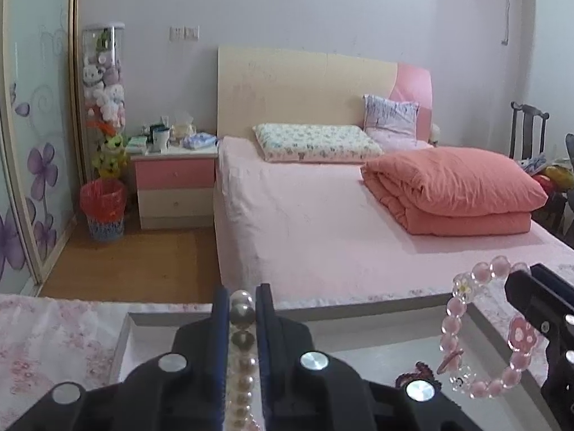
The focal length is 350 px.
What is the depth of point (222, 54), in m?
1.87
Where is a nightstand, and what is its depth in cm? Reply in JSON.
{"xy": [176, 180], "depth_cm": 182.8}
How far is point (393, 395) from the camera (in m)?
0.07
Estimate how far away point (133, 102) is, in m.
1.97
